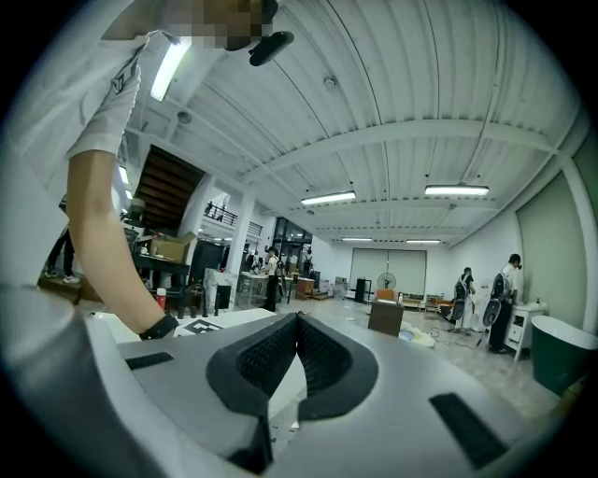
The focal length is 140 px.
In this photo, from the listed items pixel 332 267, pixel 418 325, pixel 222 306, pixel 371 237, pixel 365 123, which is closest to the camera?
pixel 365 123

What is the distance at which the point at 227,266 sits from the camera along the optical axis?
2881 mm

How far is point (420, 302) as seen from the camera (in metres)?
4.496

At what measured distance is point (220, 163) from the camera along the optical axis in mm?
2457

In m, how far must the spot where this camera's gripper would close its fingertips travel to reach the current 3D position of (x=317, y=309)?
4.523

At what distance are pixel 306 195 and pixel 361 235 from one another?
2878 millimetres

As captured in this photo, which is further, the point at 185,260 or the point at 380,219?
the point at 380,219

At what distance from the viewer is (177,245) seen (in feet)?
6.463

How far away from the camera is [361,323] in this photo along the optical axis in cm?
308.6

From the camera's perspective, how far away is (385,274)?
17.266ft

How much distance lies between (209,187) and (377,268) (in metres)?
6.390

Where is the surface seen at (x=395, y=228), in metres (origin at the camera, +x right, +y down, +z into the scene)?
(3.488, -0.563, 4.426)

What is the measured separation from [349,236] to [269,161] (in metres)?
4.068

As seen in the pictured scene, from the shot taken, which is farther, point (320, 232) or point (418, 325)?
point (320, 232)

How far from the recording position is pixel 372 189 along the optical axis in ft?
8.998

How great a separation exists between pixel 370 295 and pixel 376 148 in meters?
5.758

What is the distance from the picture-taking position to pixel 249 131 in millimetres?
1749

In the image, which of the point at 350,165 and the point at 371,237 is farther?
the point at 371,237

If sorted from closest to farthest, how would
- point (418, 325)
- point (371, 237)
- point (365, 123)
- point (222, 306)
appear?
point (365, 123) < point (222, 306) < point (418, 325) < point (371, 237)

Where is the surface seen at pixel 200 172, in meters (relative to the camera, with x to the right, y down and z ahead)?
(-2.198, -1.624, 2.611)

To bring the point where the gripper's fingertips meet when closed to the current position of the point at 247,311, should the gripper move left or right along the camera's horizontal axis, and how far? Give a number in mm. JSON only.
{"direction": "left", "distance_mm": 527}

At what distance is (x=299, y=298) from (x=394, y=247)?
4407 millimetres

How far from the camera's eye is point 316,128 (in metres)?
1.619

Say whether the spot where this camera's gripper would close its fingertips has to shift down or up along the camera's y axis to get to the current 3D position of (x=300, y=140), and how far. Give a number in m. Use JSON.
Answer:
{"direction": "up", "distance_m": 1.646}

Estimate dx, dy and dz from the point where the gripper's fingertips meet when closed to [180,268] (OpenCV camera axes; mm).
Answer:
(-1627, 288, 1519)

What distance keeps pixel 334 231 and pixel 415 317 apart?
4.359 meters

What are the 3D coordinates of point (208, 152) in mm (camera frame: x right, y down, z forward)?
(-1727, -1778, 2188)
